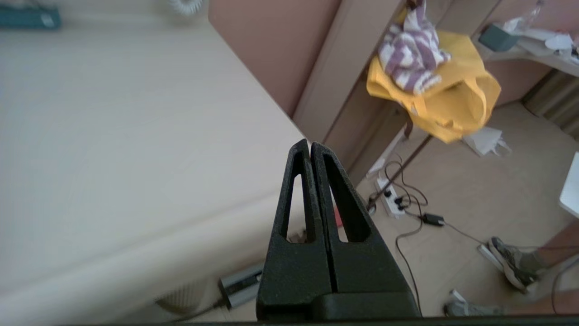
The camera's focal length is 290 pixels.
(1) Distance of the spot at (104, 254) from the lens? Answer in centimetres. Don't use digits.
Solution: Twenty-eight centimetres.
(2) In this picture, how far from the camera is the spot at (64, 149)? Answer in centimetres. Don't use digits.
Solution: Thirty-four centimetres.
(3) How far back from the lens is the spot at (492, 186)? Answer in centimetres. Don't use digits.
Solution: One hundred ninety-nine centimetres.
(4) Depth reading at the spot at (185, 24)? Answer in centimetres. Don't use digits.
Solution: Sixty centimetres.
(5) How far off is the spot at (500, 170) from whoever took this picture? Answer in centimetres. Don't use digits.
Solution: Two hundred thirteen centimetres.
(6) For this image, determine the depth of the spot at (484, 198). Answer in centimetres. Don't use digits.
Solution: One hundred eighty-seven centimetres.
